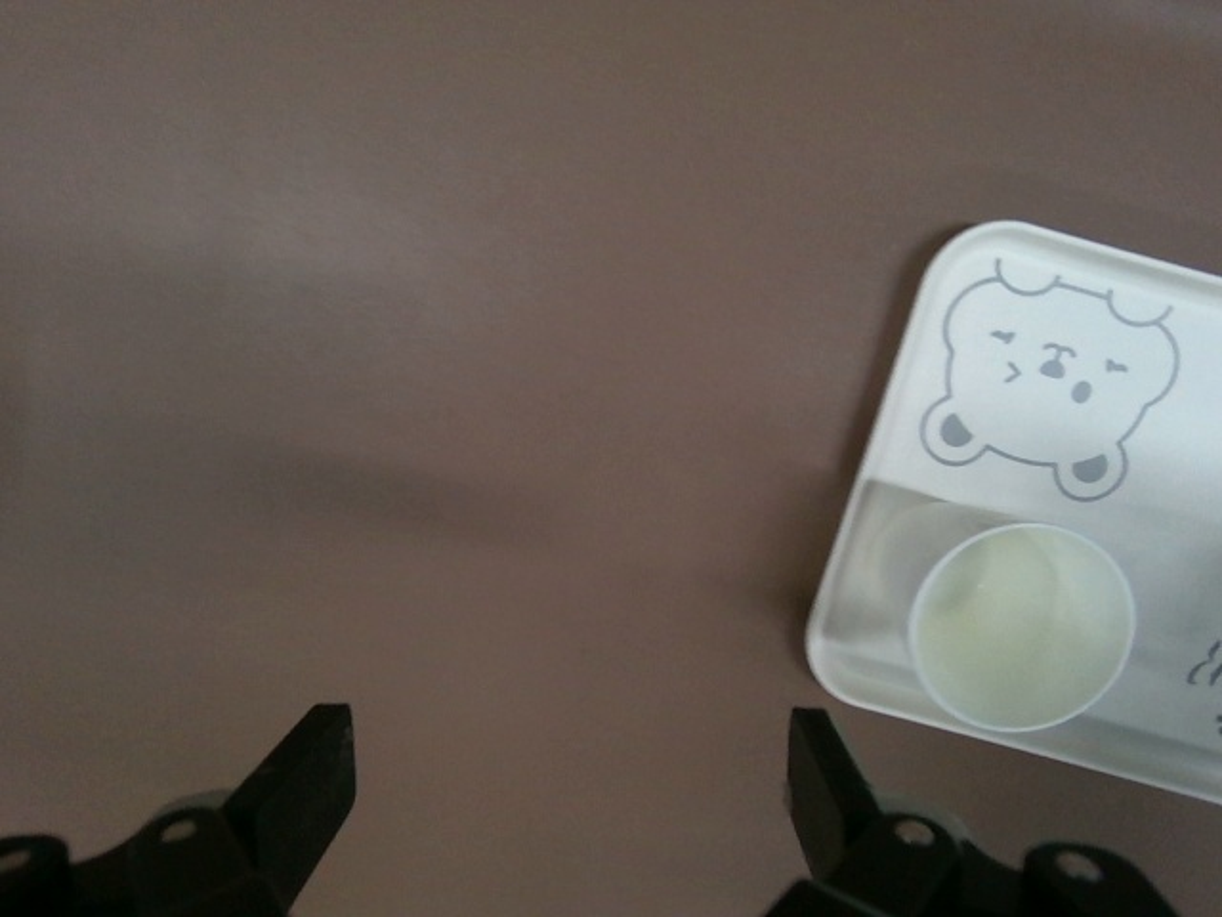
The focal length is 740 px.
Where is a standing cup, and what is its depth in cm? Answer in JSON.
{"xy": [1022, 629], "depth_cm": 33.1}
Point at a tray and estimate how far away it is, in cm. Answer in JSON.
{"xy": [1194, 459], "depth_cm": 32.5}
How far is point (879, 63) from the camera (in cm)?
30.6
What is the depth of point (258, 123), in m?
0.32
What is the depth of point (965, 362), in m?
0.32
